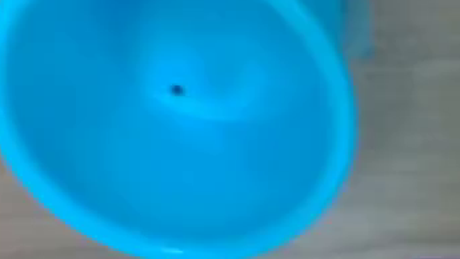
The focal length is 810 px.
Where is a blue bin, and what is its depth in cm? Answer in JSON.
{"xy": [167, 100], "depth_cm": 29.0}
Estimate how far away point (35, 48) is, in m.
0.229
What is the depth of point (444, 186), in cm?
30.2
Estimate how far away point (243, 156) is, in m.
0.269
